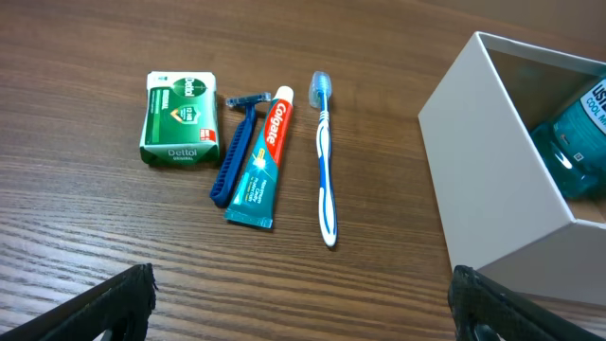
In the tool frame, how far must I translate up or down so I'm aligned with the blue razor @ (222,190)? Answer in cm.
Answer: It's 4 cm down.
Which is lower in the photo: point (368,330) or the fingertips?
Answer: In the photo, point (368,330) appears lower than the fingertips.
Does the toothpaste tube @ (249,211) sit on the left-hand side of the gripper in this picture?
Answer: yep
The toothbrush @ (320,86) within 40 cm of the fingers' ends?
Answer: yep
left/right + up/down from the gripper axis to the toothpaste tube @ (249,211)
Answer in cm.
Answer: Go 4 cm left and 5 cm down.
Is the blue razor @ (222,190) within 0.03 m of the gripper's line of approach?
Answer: nope
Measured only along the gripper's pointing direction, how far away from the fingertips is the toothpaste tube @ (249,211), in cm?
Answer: Roughly 12 cm ahead of the tips.
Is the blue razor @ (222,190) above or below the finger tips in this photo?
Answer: The blue razor @ (222,190) appears above the finger tips in the photo.
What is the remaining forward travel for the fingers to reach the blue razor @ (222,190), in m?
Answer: 0.13 m forward.
